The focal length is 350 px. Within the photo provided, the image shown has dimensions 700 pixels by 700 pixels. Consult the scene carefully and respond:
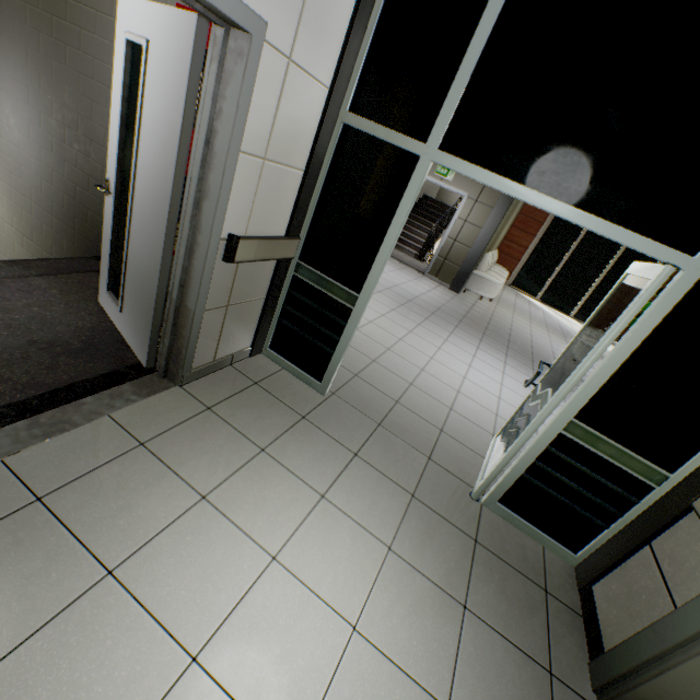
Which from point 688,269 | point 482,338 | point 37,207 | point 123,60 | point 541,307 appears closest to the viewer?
point 688,269

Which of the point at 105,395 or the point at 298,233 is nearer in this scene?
the point at 105,395

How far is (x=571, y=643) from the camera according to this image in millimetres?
2031

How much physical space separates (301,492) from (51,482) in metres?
1.26

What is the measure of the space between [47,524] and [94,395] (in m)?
0.85

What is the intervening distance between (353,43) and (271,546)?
2965 millimetres

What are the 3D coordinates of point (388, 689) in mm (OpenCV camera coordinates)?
(168, 1471, 1516)

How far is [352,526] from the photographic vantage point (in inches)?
83.4

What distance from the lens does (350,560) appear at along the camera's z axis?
194 cm

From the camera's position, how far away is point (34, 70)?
345 centimetres

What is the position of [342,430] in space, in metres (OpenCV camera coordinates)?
(-0.06, 0.65, 2.82)

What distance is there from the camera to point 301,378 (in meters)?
3.17

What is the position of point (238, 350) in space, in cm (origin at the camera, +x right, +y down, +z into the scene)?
(-95, 0, 299)

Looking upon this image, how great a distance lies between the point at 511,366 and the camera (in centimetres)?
579

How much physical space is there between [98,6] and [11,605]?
421cm

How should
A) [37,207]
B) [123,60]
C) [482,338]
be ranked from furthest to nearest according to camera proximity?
[482,338]
[37,207]
[123,60]

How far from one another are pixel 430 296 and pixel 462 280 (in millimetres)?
1756

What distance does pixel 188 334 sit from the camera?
2.33 m

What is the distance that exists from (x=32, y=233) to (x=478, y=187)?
8.27m

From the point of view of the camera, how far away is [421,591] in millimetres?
1946

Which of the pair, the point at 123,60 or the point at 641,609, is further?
the point at 123,60

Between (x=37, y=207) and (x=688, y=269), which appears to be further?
(x=37, y=207)

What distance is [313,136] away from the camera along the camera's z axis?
234 centimetres
